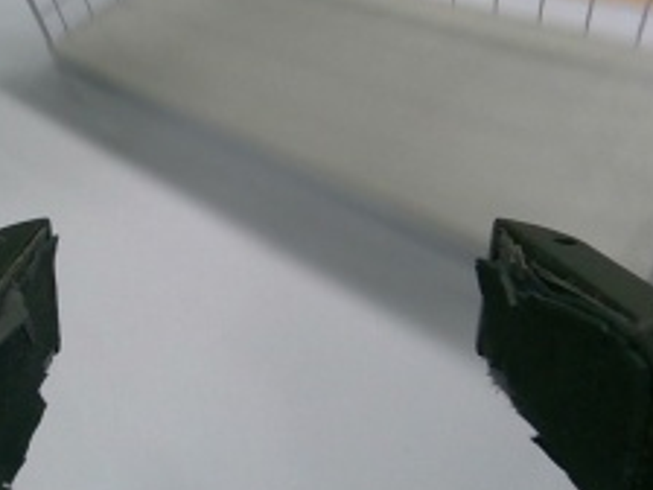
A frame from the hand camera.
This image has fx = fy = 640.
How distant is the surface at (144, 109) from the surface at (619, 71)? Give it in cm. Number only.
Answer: 26.2
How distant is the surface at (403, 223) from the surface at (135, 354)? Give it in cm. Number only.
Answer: 13.8
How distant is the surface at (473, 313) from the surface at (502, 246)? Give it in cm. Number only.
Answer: 18.3
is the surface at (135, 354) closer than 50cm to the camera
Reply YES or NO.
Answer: YES.
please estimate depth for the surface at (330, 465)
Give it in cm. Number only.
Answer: 24.2
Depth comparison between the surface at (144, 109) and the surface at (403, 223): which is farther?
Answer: surface at (144, 109)
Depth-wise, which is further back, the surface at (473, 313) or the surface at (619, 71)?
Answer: surface at (619, 71)
